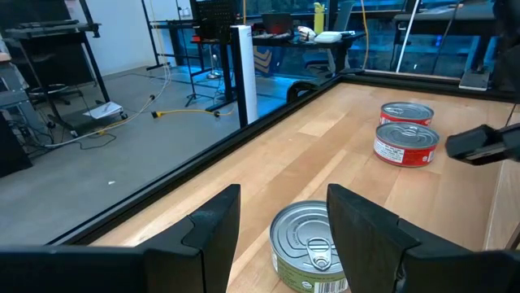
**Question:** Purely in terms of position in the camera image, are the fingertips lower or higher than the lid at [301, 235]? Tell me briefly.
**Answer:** In the camera image, the fingertips appear higher than the lid at [301, 235].

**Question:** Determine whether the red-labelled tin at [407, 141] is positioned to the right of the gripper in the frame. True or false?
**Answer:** True.

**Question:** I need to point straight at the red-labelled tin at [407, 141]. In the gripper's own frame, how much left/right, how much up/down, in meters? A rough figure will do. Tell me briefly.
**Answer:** You'd move 0.20 m right and 0.06 m down.

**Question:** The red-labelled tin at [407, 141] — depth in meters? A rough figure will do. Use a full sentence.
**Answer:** Measured from the camera, the red-labelled tin at [407, 141] is 0.37 m away.

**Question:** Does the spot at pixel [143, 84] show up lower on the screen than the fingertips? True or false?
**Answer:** False.

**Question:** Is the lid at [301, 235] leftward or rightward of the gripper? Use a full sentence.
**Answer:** Relative to the end effector, the lid at [301, 235] falls on the right.

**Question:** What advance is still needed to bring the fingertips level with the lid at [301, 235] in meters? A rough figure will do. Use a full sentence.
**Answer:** Depth-wise, along the approach, the lid at [301, 235] lies in front of the fingers by 0.10 m.

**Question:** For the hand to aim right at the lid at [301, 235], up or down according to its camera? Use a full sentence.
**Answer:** In the camera picture, the vertical way to aim at the lid at [301, 235] is down.

